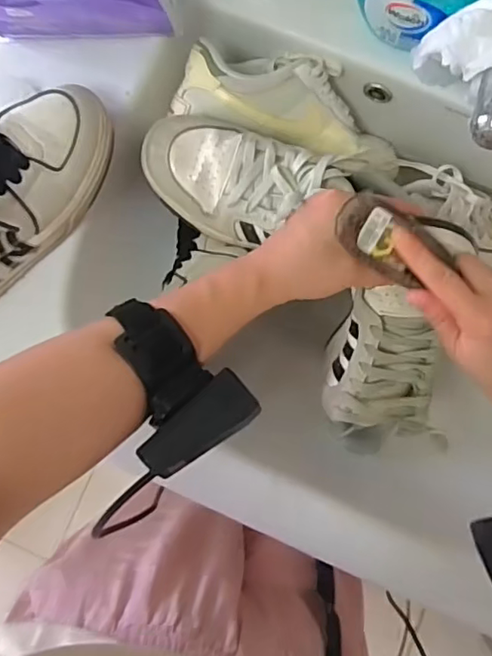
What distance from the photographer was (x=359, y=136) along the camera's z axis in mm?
542

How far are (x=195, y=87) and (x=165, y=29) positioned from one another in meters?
0.054

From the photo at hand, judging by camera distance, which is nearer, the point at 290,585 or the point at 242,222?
the point at 242,222

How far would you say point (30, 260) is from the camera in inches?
18.79

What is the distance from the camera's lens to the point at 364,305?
0.427 meters

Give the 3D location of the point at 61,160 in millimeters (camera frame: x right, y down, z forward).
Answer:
(-139, -131, 433)

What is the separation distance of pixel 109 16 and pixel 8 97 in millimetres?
112

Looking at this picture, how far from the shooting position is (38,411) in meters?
0.305

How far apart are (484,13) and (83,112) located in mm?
297

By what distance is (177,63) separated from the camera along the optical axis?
1.612 ft

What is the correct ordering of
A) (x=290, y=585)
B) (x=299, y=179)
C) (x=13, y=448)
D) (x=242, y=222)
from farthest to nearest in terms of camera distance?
(x=290, y=585), (x=242, y=222), (x=299, y=179), (x=13, y=448)

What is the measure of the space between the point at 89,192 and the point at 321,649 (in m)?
0.405

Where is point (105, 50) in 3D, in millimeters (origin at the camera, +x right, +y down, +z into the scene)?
(-134, -268, 524)

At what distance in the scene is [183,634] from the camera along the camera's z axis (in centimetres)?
43.8

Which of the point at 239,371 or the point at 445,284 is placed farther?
the point at 239,371

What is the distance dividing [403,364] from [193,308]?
7.40 inches

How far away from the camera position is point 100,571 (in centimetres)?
53.5

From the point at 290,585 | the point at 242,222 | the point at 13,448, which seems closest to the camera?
the point at 13,448

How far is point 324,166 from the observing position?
416 mm

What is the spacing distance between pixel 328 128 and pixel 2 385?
364mm

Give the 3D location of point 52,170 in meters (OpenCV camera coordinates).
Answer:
(-0.145, -0.122, 0.431)

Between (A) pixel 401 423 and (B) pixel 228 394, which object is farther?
(A) pixel 401 423

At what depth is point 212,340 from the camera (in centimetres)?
35.3
